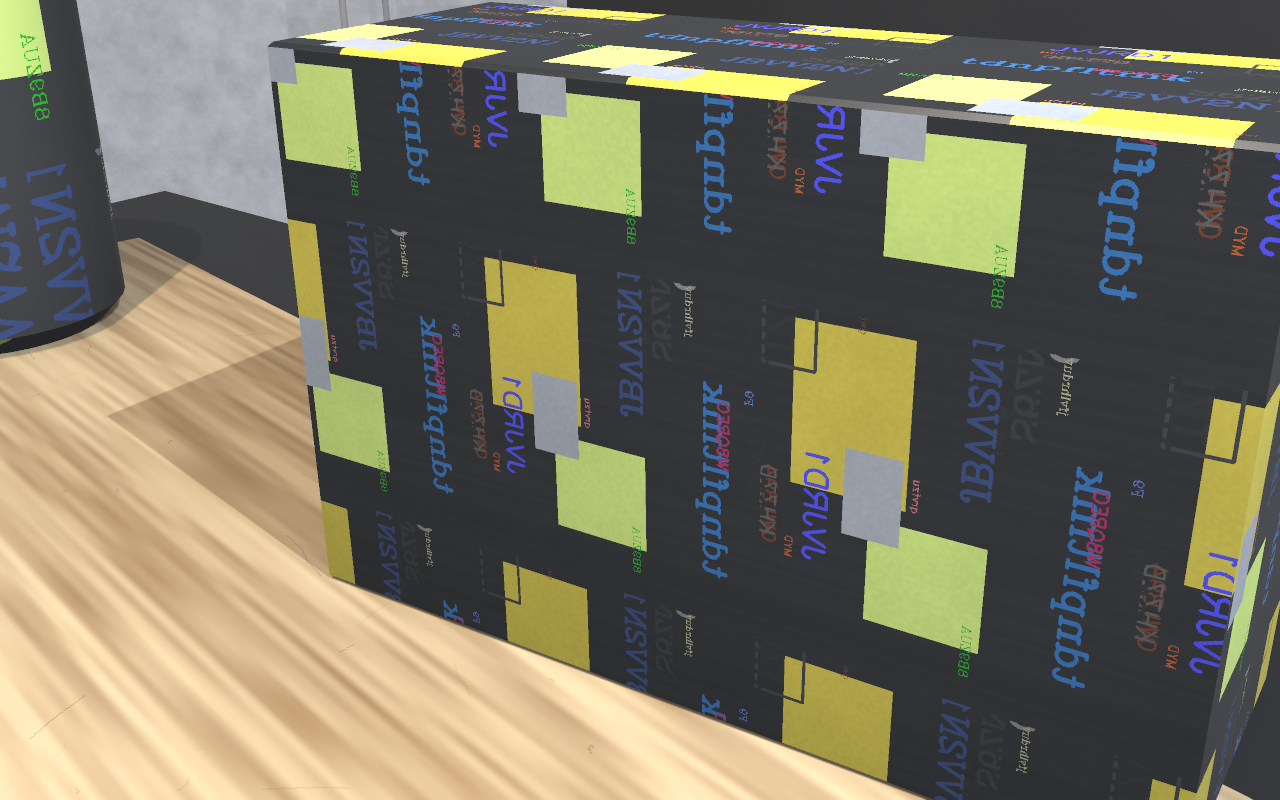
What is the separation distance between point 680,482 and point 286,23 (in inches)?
103.63

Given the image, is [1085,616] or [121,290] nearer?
[1085,616]

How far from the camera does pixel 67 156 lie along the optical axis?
15.20 inches

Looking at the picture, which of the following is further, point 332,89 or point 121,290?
point 121,290

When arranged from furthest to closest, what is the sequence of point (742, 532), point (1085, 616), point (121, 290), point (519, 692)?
point (121, 290), point (519, 692), point (742, 532), point (1085, 616)

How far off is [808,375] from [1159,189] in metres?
0.055

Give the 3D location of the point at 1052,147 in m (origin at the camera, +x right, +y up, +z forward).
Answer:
(0.050, 0.030, 0.166)

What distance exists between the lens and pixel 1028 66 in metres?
0.200

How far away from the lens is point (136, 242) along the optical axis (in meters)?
0.493

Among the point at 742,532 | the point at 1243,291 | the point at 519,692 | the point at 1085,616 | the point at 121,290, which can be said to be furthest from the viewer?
the point at 121,290

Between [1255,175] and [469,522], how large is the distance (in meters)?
0.143

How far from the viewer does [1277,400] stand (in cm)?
17.1

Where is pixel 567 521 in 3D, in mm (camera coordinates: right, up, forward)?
(-12, -20, 232)

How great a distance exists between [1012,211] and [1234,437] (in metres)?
0.038

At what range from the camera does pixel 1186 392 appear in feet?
0.547

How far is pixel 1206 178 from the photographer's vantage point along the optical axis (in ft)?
0.516

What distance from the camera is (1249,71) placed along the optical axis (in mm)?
194

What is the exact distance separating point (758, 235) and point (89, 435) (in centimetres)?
21.4

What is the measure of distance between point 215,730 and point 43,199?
0.211 meters

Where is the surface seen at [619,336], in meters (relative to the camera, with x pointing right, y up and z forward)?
(-0.003, 0.010, 0.212)

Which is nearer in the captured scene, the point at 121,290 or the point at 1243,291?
the point at 1243,291

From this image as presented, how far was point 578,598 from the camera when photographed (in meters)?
0.237

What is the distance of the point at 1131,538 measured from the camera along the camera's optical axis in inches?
6.98
